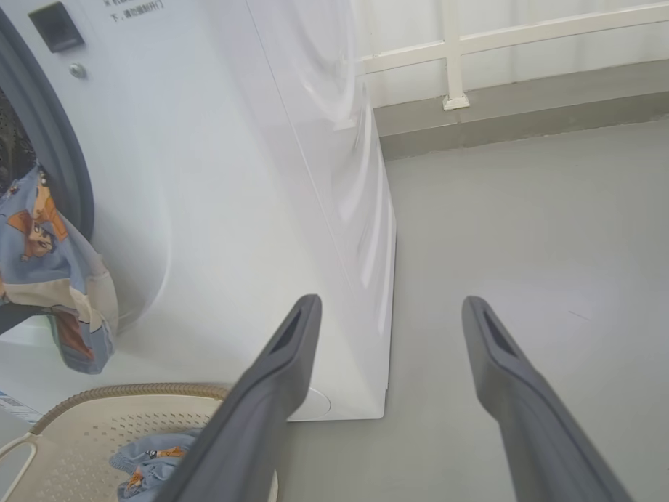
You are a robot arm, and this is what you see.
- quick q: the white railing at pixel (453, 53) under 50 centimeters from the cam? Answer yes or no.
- No
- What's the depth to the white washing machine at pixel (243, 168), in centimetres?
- Close to 23.3 centimeters.
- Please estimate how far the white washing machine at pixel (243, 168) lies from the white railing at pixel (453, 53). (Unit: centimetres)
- I'd say 96.9 centimeters.
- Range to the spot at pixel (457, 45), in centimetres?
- Depth: 96.1 centimeters.
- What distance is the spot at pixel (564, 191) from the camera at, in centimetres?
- It's about 70.7 centimeters away.
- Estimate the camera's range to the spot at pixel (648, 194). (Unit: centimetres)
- Estimated at 62.6 centimeters.
